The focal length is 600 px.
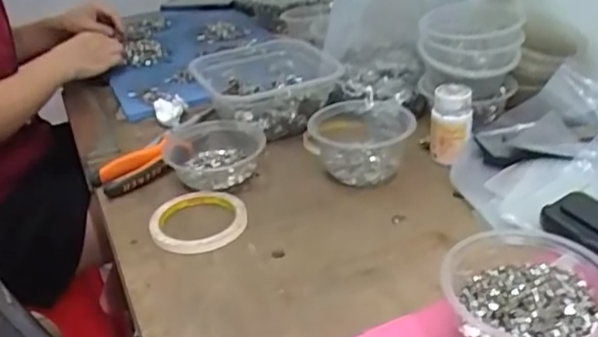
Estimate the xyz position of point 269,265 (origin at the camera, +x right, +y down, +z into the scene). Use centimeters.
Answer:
(-2.8, 9.0, 55.6)

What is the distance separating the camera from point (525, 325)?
0.398m

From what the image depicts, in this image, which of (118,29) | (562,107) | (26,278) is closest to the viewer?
(562,107)

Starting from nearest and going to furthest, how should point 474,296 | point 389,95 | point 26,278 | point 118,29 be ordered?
point 474,296 < point 389,95 < point 26,278 < point 118,29

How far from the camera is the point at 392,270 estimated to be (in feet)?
1.735

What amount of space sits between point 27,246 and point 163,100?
0.353m

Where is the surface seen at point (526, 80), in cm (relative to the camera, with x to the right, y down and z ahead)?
(27.7, -10.7, 72.9)

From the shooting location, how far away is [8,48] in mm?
976

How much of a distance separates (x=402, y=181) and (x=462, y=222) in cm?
9.2

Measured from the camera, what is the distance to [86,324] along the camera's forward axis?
1.166 meters

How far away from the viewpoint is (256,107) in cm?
73.9

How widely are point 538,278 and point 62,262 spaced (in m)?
0.766

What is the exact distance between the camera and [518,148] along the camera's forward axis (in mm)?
658

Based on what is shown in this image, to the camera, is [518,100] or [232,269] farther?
[518,100]

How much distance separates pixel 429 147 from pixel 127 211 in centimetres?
34.8

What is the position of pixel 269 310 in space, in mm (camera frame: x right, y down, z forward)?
(-25, 118, 501)

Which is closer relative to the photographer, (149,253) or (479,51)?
(149,253)

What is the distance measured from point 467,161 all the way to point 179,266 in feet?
1.077

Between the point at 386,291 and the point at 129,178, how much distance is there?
32.0 cm

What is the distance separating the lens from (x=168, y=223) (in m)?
0.609

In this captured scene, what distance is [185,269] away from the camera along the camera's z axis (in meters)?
0.567

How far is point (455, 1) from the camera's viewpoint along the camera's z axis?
0.705 metres

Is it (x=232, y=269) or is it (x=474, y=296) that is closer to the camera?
(x=474, y=296)
